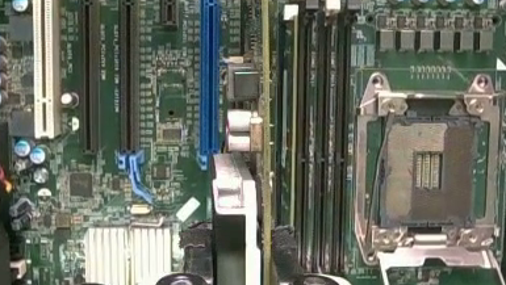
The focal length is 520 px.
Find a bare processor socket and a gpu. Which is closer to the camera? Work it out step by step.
Bare processor socket: pixel (427, 162), depth ~ 27.2 cm
Gpu: pixel (237, 213), depth ~ 13.2 cm
Depths: 13.2 < 27.2
Closer to the camera: gpu
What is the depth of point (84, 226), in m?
0.27
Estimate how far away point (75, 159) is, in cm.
26.9
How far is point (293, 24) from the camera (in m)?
0.25
